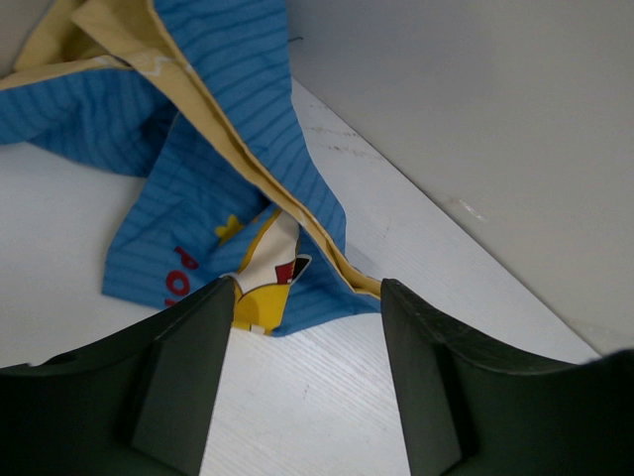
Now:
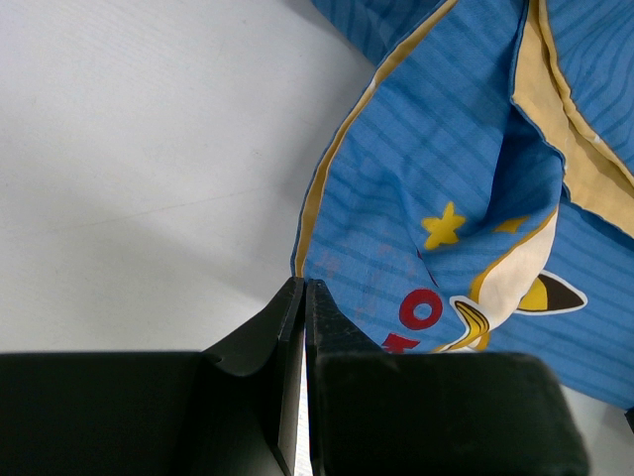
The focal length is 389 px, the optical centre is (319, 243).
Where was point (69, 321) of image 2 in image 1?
out of view
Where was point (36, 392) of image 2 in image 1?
on the gripper
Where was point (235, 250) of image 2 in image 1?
out of view
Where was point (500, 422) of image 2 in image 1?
on the gripper
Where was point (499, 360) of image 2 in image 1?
on the gripper
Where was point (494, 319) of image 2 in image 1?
moved
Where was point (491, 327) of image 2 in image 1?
moved
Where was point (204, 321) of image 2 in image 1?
out of view
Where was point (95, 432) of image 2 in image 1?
on the gripper
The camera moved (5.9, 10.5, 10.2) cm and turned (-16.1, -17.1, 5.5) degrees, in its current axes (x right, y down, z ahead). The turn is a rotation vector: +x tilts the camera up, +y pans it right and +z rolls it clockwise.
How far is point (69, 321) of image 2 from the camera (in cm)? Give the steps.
Match in image 1: out of view, so can't triangulate
Estimated depth: about 22.8 cm
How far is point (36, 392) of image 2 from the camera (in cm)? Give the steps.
Match in image 1: it moves with the camera, so can't triangulate
Estimated depth: about 3.2 cm
